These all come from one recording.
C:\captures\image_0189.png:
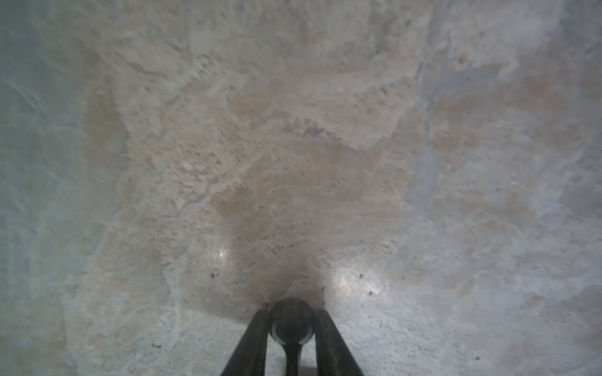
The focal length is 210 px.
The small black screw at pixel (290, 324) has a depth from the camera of 8.8 centimeters.
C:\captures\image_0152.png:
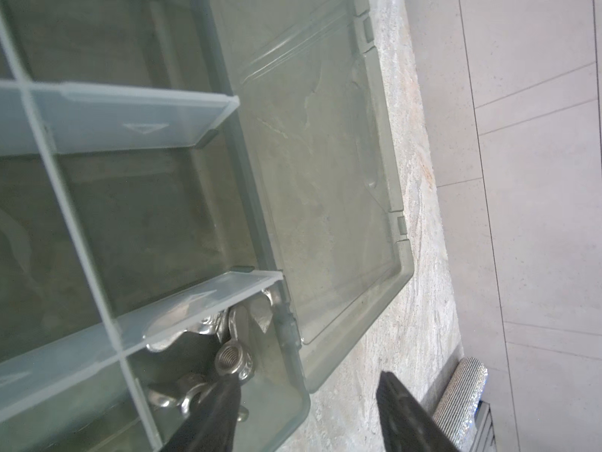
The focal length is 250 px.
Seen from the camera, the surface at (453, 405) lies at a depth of 30.3 centimeters.
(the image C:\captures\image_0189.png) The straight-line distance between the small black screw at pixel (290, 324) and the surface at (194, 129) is 8.0 centimeters.
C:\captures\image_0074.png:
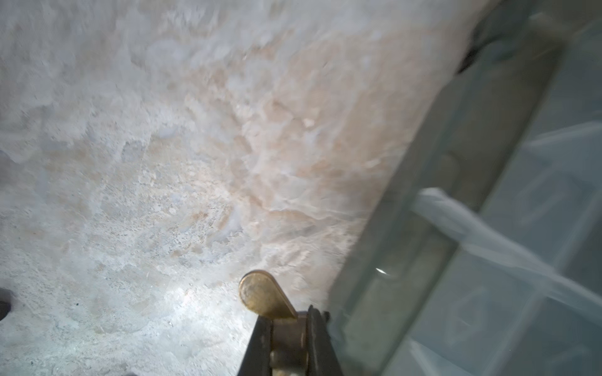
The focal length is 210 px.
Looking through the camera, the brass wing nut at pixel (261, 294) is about 8.8 centimeters away.
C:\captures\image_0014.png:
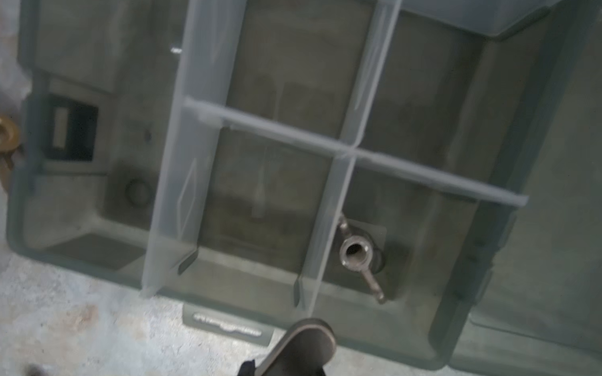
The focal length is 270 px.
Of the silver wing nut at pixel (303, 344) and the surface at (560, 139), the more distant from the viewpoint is the surface at (560, 139).
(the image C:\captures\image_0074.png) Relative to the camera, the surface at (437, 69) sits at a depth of 14.6 centimeters.
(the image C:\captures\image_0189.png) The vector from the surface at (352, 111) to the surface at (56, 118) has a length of 9.8 centimeters.
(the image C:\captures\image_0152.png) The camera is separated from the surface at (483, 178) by 39.5 centimeters.
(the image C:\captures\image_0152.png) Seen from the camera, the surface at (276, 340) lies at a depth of 14.9 centimeters.
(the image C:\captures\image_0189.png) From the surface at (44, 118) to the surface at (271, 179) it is 7.7 centimeters.
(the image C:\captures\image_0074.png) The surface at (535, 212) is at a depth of 14.3 centimeters.
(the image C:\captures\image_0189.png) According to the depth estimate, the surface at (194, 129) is 7.1 centimeters from the camera.
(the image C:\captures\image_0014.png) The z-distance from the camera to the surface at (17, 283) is 15.7 centimeters.
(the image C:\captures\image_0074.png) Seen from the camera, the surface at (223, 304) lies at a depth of 16.5 centimeters.
